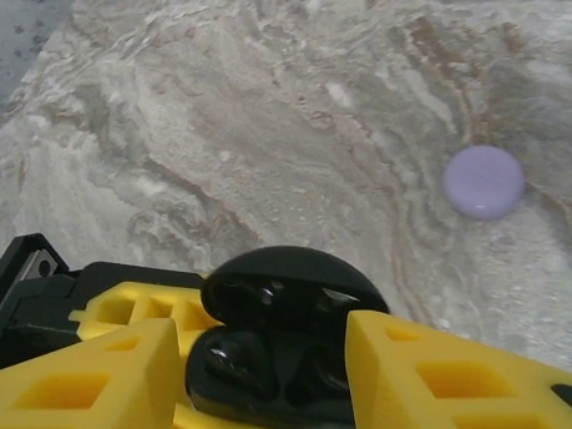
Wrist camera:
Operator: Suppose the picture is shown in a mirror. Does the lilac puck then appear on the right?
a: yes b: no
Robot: b
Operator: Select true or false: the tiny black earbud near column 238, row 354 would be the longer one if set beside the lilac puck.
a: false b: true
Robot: a
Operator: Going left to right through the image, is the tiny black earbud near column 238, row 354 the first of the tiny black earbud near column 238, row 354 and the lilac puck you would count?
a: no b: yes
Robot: b
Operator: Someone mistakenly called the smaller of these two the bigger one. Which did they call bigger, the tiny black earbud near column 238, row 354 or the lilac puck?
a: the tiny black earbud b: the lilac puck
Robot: a
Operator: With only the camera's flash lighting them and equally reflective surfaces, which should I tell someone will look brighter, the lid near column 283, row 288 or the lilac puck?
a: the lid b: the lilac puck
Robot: a
